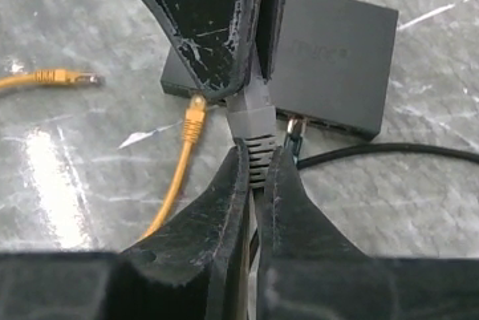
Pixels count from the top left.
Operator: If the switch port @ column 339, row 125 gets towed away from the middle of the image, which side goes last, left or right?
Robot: left
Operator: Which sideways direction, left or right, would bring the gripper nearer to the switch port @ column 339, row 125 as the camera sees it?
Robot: right
